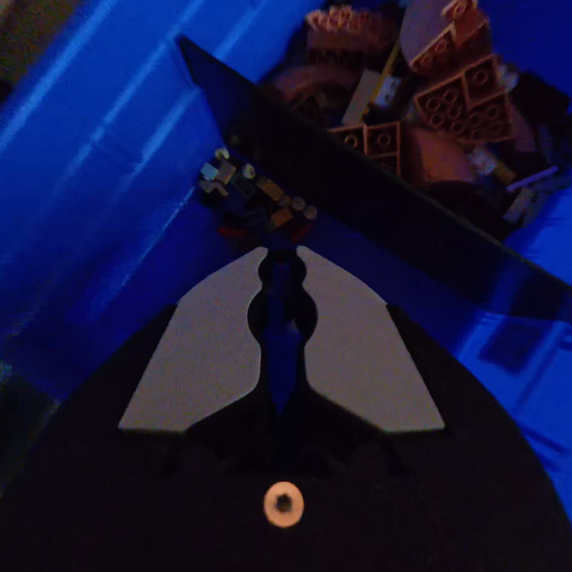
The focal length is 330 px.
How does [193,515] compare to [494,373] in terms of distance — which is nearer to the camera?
[193,515]

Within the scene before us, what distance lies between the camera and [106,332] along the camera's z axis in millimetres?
189

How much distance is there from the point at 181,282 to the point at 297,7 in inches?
6.34

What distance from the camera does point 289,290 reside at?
0.193 metres

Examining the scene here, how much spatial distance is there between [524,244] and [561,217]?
2.2 cm

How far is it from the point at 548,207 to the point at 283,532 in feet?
0.756

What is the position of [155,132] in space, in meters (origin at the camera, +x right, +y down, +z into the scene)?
(-0.056, -0.066, 0.140)

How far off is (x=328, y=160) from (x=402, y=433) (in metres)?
0.108

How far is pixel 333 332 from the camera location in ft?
0.281

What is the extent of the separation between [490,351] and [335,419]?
14.1 cm

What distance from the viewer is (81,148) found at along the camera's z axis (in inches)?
4.54

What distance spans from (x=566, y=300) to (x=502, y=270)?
2.4cm

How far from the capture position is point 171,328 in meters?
0.086

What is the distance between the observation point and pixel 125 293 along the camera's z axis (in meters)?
0.190

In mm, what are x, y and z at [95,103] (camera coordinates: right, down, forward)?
(-64, -62, 109)

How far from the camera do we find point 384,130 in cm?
17.4

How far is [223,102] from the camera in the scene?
14.2 centimetres

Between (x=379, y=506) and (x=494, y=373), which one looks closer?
(x=379, y=506)

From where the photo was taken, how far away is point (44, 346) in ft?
0.519

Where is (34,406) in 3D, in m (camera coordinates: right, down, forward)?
(-0.255, 0.121, 0.339)
